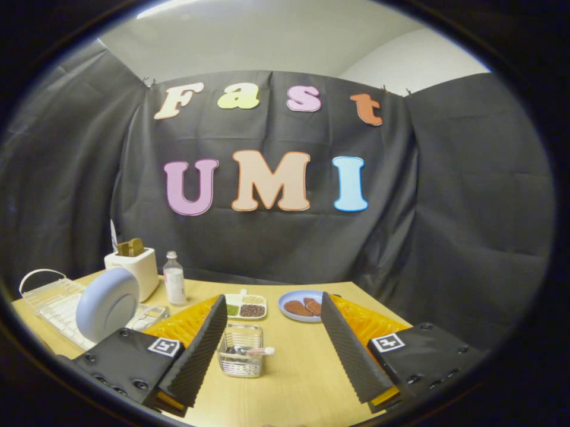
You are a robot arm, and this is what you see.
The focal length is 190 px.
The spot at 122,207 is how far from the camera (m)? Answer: The camera is 0.817 m from the spot at 122,207.
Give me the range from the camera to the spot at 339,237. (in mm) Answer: Looks like 888 mm.
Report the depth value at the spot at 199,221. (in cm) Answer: The spot at 199,221 sits about 89.8 cm away.
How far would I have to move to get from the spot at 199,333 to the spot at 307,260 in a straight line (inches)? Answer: Around 33.3 in, point to point.
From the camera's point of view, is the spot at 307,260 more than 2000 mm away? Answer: no
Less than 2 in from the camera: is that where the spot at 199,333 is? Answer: no
